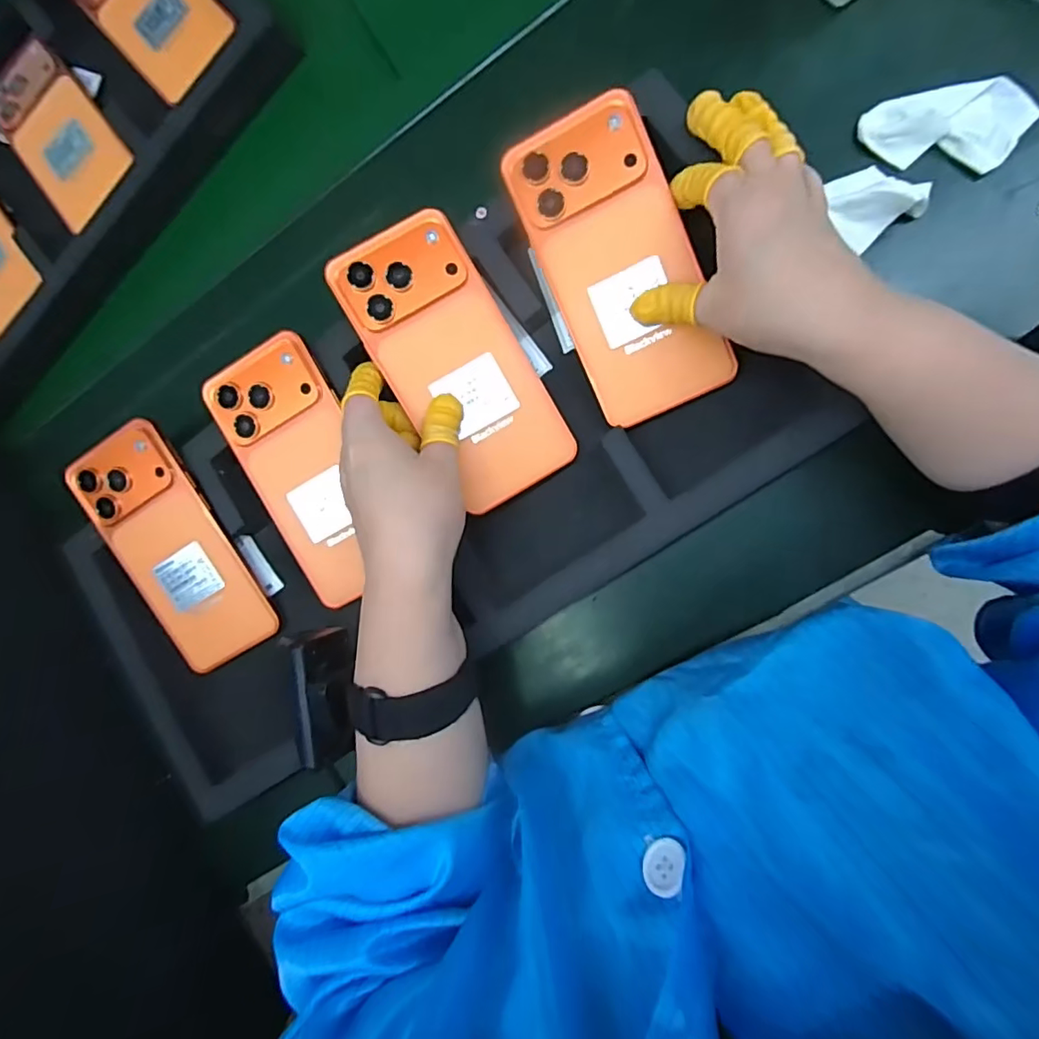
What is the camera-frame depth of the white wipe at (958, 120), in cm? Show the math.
Edges: (857, 139), (1038, 105)
Real size across the view ~ 9.6 cm
Size in the image = sqrt((1038 - 857)**2 + (139 - 105)**2) = 184 px
Focal length ~ 540 px
Depth = focal length * real size / size in the image = 540 * 9.6 / 184 = 28.2 cm
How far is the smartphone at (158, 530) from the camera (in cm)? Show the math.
Edges: (102, 441), (242, 653)
Real size across the view ~ 17.0 cm
Size in the image = sqrt((242 - 102)**2 + (653 - 441)**2) = 254 px
Depth = focal length * real size / size in the image = 540 * 17.0 / 254 = 36.1 cm
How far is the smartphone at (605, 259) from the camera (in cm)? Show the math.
Edges: (560, 119), (678, 406)
Real size across the view ~ 16.9 cm
Size in the image = sqrt((678 - 560)**2 + (406 - 119)**2) = 310 px
Depth = focal length * real size / size in the image = 540 * 16.9 / 310 = 29.4 cm
